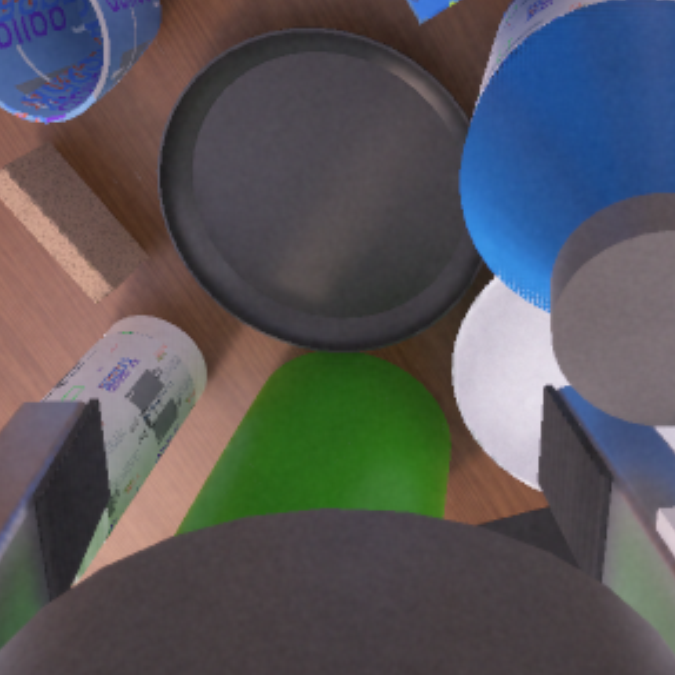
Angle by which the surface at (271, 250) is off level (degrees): 0
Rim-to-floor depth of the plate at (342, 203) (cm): 1
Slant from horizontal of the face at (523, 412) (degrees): 38
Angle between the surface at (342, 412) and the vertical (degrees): 1
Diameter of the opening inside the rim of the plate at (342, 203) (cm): 13
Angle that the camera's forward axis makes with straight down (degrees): 35
